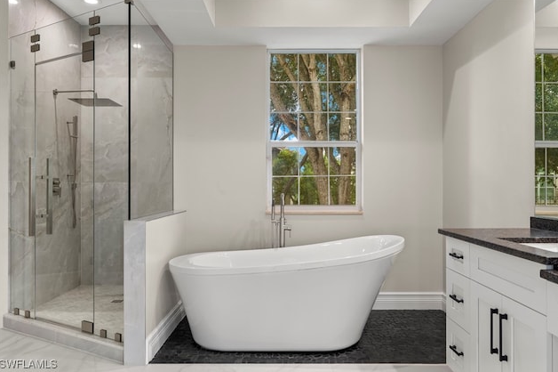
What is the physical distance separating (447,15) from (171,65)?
2.36 meters

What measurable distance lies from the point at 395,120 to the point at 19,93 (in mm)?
3202

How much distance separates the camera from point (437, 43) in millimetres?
3517

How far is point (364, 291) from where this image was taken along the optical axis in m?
2.60

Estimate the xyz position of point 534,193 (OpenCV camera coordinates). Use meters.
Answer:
(1.50, 0.04, 2.26)

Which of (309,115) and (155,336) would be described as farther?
(309,115)

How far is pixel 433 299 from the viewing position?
3568 mm

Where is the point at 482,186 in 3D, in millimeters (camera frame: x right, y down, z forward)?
(1514, 3, 2868)

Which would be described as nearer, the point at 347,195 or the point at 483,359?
the point at 483,359

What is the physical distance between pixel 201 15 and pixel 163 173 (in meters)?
1.32

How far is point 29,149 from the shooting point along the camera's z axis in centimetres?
303

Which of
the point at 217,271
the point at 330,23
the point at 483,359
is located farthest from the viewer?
the point at 330,23

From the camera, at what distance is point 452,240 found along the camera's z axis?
7.05 feet

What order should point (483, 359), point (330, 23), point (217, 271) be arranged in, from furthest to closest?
point (330, 23) → point (217, 271) → point (483, 359)

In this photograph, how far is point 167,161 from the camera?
135 inches

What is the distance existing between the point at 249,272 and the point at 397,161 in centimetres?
188

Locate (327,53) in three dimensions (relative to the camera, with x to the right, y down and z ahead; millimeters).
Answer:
(473, -1290, 3758)

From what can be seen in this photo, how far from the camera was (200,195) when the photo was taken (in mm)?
3611

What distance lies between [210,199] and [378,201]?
1.58 meters

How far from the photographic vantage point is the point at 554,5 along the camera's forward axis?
2096mm

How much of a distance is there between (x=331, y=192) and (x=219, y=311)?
1.68 metres

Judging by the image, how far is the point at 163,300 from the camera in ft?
9.45

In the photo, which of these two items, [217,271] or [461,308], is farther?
[217,271]
